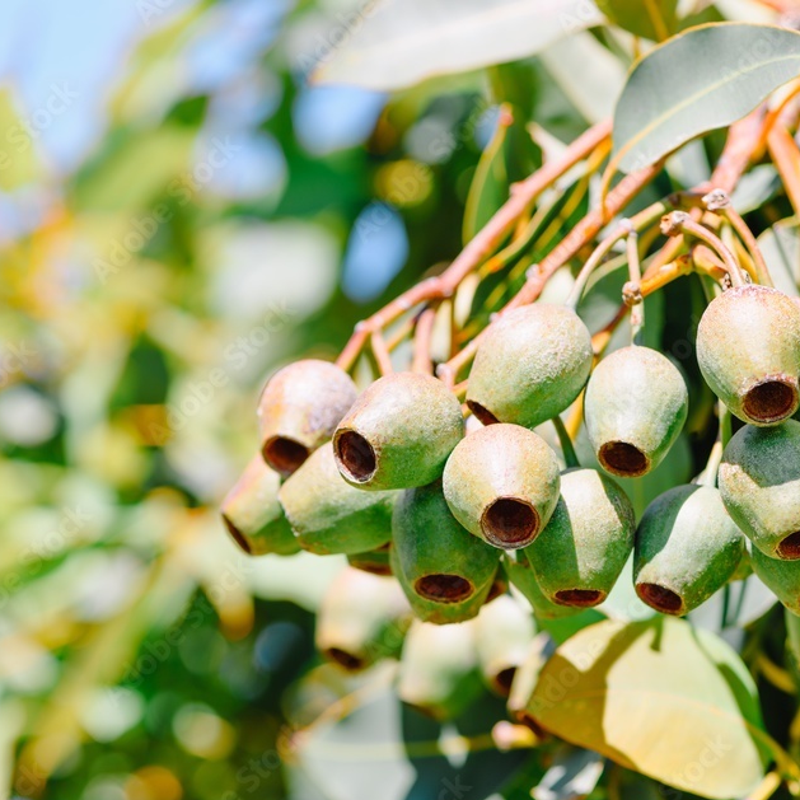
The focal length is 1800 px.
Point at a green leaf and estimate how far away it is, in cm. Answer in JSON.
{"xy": [659, 692], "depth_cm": 43.1}
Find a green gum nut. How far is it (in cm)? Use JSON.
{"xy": [439, 557], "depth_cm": 36.4}
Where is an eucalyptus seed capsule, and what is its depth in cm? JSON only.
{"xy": [754, 352], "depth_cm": 34.3}
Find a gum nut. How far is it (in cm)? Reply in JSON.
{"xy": [780, 489], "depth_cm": 34.5}
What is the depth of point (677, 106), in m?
0.413
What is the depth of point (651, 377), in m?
0.359
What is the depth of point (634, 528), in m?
0.373
